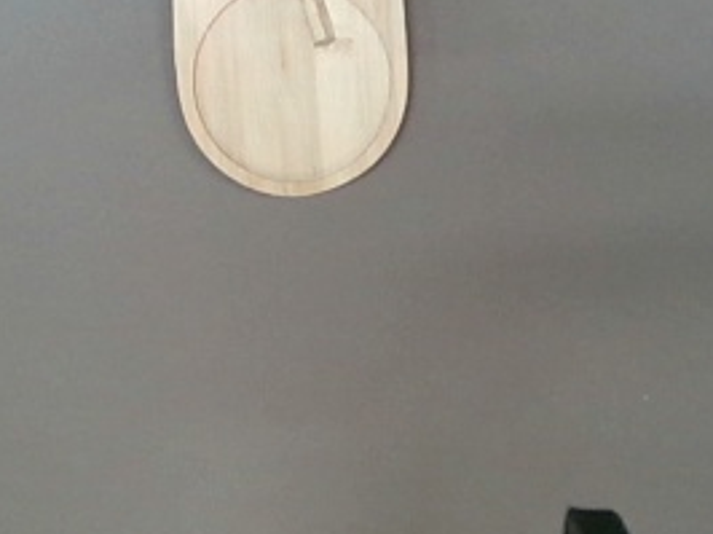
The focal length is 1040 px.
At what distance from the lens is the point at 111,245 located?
0.641 metres

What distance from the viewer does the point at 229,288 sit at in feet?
2.133

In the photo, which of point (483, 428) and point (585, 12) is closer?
point (585, 12)

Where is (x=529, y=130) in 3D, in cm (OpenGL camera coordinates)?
(10.4, 8.3, -62.9)

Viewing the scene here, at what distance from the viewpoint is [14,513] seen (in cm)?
68.6

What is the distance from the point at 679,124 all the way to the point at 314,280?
24.2cm

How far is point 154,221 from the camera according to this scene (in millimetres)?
638

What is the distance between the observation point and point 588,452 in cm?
68.3

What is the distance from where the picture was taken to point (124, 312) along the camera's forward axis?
653 mm

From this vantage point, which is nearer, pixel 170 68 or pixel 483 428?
pixel 170 68

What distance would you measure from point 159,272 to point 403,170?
0.164 meters

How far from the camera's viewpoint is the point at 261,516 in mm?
690

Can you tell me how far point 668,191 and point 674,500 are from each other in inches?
8.01

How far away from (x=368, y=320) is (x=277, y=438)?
0.321 feet

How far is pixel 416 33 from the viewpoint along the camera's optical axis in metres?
0.613

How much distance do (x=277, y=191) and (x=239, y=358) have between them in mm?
112

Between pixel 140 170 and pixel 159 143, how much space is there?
20mm

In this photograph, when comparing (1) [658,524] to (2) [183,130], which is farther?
(1) [658,524]

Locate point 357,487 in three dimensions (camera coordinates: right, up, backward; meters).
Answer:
(0.000, -0.141, -0.686)

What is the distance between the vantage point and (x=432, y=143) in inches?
24.80

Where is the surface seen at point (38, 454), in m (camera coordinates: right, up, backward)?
(-0.205, -0.120, -0.675)
